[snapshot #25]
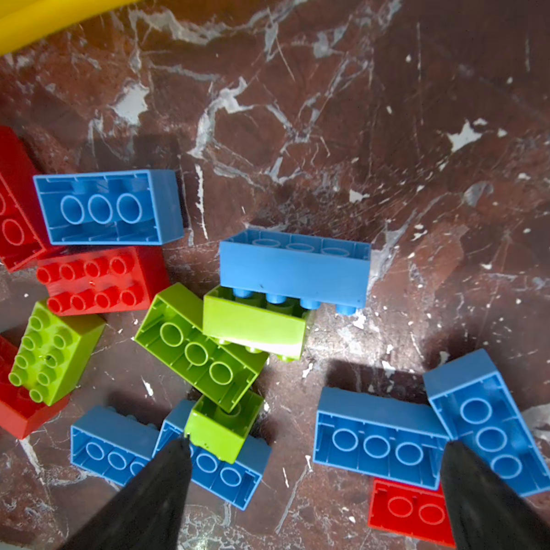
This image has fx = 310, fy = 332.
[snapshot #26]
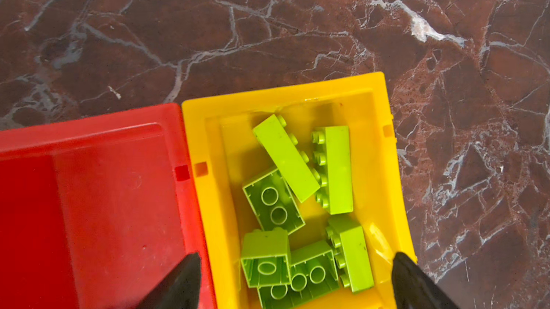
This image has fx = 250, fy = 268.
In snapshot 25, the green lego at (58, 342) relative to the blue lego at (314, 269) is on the left.
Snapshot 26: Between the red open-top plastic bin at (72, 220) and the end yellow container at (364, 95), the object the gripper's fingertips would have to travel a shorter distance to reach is the end yellow container.
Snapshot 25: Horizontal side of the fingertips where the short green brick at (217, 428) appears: left
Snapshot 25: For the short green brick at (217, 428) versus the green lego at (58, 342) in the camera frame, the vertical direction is down.
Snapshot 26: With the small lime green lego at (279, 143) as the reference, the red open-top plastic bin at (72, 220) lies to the left in the picture.
